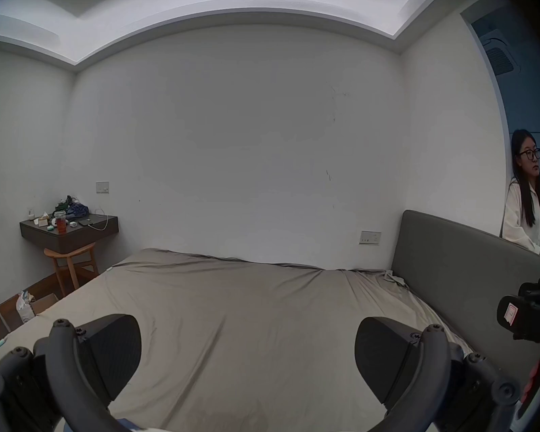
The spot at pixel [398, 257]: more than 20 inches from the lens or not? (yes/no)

Yes.

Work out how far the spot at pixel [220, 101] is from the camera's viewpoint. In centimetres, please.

114.1 centimetres.

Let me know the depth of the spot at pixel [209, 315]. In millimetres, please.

714 millimetres.

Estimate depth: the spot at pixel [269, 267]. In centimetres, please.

128.7 centimetres.

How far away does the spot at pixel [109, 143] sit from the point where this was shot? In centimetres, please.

115.5 centimetres.

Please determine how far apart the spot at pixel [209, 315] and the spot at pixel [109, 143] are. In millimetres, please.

1572 millimetres.

